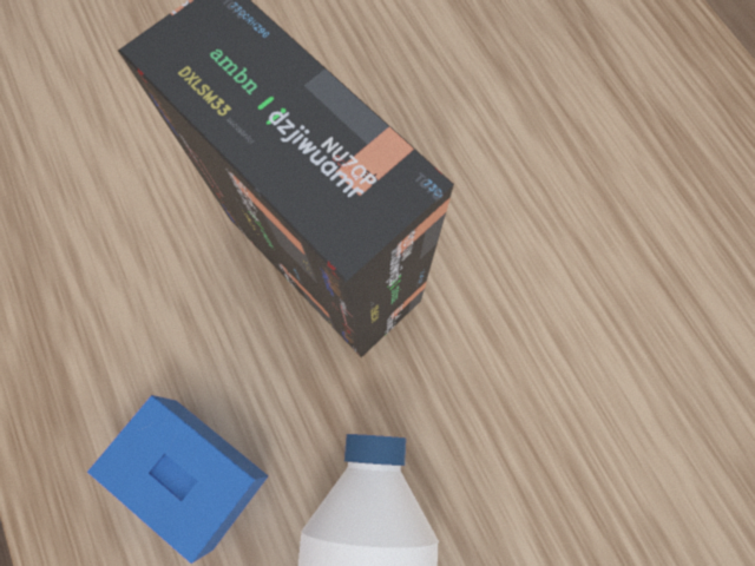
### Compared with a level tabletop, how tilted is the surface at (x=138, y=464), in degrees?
0

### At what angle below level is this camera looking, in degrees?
73

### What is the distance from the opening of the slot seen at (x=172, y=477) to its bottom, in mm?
4

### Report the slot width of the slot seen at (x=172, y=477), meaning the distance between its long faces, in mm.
12

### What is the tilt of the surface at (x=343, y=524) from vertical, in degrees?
50

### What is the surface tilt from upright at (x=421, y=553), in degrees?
43

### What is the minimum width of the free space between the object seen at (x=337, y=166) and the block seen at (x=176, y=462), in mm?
81

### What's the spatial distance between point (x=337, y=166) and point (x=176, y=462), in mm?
174

